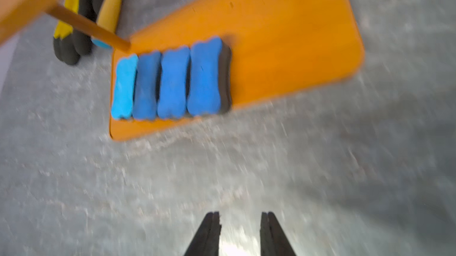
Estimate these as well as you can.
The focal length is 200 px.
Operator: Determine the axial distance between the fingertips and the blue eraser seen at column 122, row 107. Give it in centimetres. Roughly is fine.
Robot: 14 cm.
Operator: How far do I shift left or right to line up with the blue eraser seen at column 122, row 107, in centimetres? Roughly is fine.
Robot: Left: 13 cm.
